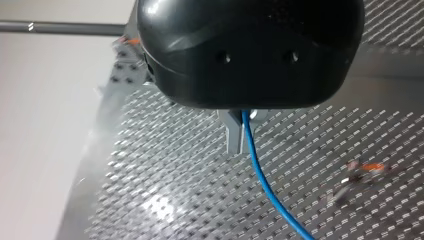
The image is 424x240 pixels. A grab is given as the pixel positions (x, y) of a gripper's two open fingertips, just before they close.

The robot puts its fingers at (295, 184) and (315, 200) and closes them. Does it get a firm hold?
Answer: No

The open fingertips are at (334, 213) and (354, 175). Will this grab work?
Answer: Yes

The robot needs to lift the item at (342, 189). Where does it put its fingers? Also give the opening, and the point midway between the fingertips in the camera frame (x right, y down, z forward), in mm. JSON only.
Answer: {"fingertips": [[330, 184], [350, 200]], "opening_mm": 33, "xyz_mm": [178, 92, 431]}

